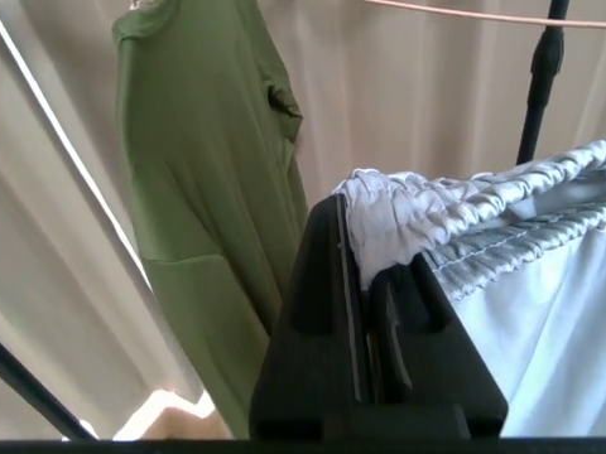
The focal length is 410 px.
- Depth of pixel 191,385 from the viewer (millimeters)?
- 979mm
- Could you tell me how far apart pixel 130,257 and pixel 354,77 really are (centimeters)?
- 50cm
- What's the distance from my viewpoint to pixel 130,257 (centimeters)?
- 74cm
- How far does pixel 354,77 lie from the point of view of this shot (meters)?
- 0.69m
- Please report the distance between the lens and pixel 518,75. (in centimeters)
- 80cm
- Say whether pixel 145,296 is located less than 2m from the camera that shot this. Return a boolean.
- true
